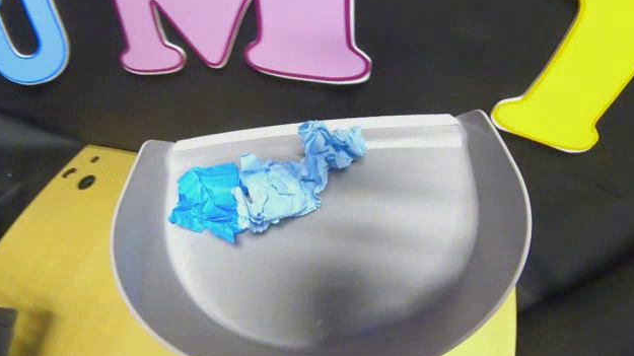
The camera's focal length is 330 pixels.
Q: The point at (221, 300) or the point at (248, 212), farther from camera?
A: point at (248, 212)
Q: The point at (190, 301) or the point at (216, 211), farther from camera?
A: point at (216, 211)
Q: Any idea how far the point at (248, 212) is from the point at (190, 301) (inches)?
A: 2.6
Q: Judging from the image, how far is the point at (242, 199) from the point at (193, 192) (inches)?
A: 1.3
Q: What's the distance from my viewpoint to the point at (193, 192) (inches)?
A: 7.3
